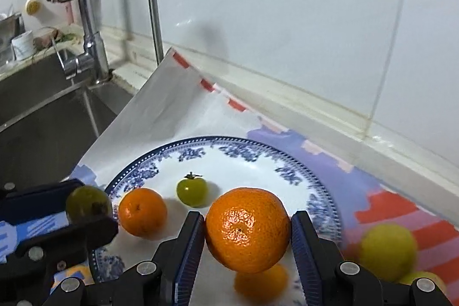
**Question:** If the gripper traveled in a straight line from the camera to each object, which trip would be longer, the big orange at x=247, y=228 or the small green tomato at x=192, y=192?
**Answer:** the small green tomato

**Question:** If the arm drove the camera straight at either of the big orange at x=247, y=228 or the small green tomato at x=192, y=192 at the same speed, which would leave more time to stop before impact?
**Answer:** the small green tomato

**Question:** Splitting the image down the middle, would the left piece hold more or less of the plate at x=323, y=194 than the right piece?
**Answer:** less

